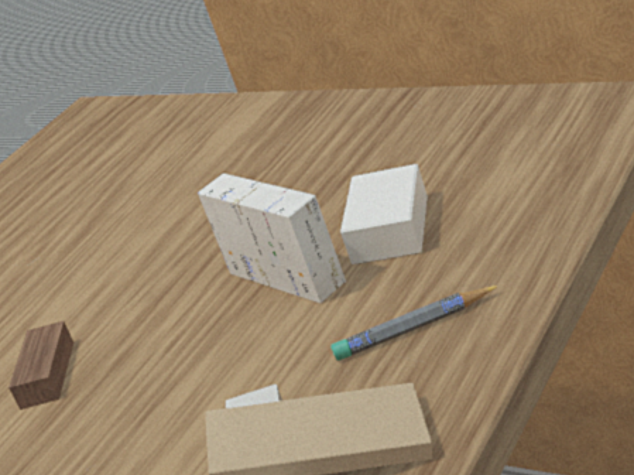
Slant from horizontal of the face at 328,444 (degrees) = 13
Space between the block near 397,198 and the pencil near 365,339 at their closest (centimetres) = 6.8
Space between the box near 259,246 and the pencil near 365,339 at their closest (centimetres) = 5.8
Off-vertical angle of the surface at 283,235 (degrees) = 0
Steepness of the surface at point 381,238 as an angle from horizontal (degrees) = 90
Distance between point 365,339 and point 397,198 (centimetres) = 12.4
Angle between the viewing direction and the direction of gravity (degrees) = 60
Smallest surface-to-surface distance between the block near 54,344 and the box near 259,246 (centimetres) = 11.8
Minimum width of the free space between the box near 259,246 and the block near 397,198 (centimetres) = 1.5
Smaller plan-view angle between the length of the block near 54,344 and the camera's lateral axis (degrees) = 89
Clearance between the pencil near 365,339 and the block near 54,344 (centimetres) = 18.8
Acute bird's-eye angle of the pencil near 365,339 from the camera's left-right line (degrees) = 14
